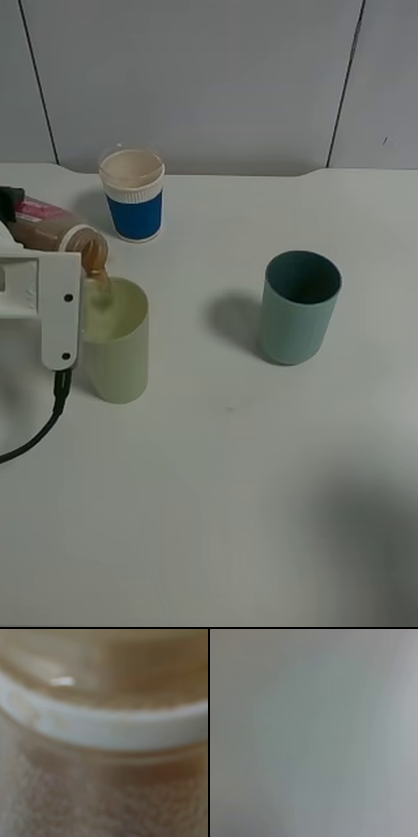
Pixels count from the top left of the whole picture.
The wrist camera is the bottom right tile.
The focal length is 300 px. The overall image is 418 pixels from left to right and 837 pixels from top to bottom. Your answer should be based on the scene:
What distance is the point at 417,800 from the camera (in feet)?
1.17

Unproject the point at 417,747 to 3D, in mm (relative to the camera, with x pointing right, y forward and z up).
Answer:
(135, 394, -18)

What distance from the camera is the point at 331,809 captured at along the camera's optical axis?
34.3 centimetres

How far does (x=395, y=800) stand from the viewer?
13.99 inches

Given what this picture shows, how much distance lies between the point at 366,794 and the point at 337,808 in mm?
38

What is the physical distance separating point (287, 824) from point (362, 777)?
4.07 inches

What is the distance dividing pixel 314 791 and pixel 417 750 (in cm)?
14.6

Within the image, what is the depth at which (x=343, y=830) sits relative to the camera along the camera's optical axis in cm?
33.3

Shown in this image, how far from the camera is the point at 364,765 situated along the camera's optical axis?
1.226 feet

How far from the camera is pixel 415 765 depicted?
38.1cm

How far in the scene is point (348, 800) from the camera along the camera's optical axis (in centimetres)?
35.0

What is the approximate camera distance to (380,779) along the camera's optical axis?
1.204ft

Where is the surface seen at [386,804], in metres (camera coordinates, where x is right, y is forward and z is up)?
(0.084, 0.351, -0.082)

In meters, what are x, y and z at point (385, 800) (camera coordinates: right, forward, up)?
(0.083, 0.354, -0.078)

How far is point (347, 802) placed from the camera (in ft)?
1.15
